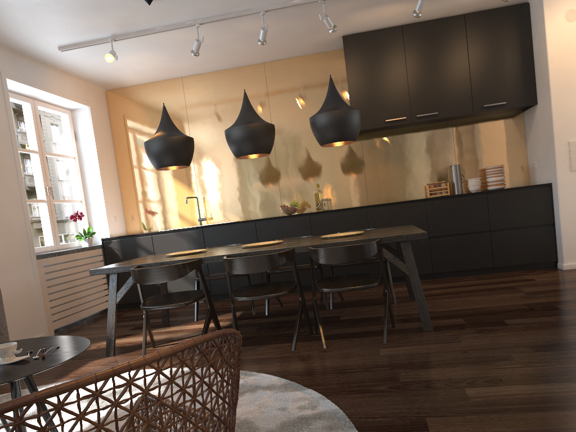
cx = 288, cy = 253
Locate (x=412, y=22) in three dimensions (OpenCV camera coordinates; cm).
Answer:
(135, -250, 537)

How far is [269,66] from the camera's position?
20.1ft

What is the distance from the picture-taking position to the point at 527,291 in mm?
4276

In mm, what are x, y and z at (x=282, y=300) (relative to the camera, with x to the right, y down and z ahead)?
(-63, 500, 5331)

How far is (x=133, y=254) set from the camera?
233 inches

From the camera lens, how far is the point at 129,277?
5.95 m

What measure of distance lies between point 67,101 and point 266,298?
392 centimetres

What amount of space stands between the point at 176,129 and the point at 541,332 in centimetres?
309

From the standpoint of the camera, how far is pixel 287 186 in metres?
6.25

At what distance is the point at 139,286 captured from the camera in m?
3.67

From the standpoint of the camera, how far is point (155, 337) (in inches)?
169

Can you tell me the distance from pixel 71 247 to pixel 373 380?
444 cm

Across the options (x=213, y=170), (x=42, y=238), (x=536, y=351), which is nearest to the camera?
(x=536, y=351)

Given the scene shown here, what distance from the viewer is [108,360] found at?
12.1 feet

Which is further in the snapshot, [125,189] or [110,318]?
[125,189]

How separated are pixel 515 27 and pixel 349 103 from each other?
75.4 inches

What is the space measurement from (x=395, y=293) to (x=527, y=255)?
1548mm

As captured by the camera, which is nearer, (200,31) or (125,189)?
(200,31)

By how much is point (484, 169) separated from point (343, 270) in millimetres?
2089

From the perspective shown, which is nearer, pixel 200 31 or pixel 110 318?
pixel 110 318

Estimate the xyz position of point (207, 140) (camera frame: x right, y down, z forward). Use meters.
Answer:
(-1.02, -1.44, 6.35)

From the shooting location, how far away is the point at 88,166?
613cm

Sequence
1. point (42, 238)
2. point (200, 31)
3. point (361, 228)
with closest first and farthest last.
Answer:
point (200, 31) → point (361, 228) → point (42, 238)
